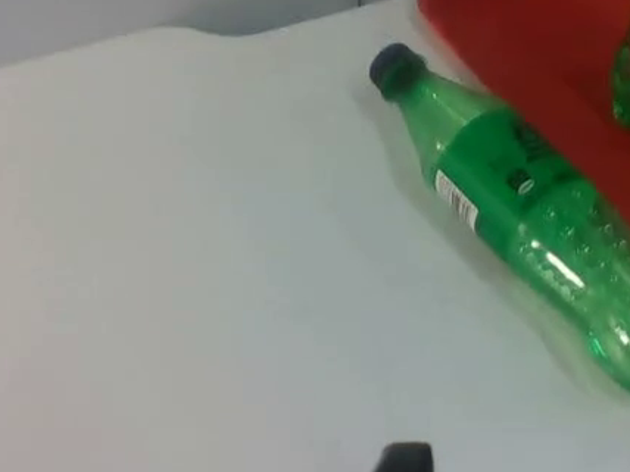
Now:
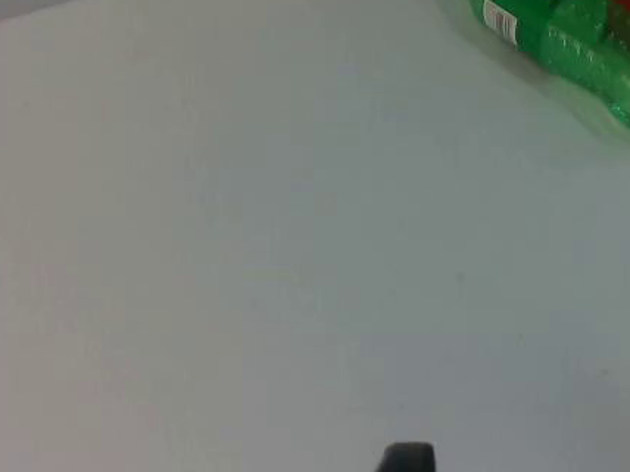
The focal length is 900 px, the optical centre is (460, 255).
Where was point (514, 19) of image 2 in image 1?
[474, 210]
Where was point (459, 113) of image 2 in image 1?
[394, 327]
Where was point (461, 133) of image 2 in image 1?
[393, 360]
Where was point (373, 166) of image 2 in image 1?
[270, 411]
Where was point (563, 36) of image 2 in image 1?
[536, 247]
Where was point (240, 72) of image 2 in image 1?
[109, 234]
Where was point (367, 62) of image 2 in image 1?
[280, 230]
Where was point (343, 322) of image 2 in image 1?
out of view
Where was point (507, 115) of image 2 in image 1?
[455, 335]
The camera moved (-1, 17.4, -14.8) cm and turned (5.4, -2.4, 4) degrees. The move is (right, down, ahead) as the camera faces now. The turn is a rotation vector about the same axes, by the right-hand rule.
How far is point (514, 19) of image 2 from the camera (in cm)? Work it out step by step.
Same point in image 1: (474, 210)
Lens distortion: small
Without the rotation = (474, 210) rotated by (-5.4, 2.4, -4) degrees = (512, 293)
Shift in y = 293 − 19 = 274 px
Pixels from centre = 293 − 255 = 38 px
Depth = (focal length × move down − pixels from centre × move ahead) / shift = (900 × 17.4 − 38 × (-14.8)) / 274 = (15660 − (-562.4)) / 274 = 16222.4 / 274 = 59.2 cm
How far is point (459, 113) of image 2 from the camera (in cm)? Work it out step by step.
Same point in image 1: (394, 327)
Lens distortion: small
Without the rotation = (394, 327) rotated by (-5.4, 2.4, -4) degrees = (439, 416)
Shift in y = 416 − 113 = 303 px
Pixels from centre = 416 − 255 = 161 px
Depth = (focal length × move down − pixels from centre × move ahead) / shift = (900 × 17.4 − 161 × (-14.8)) / 303 = (15660 − (-2382.8)) / 303 = 18042.8 / 303 = 59.5 cm
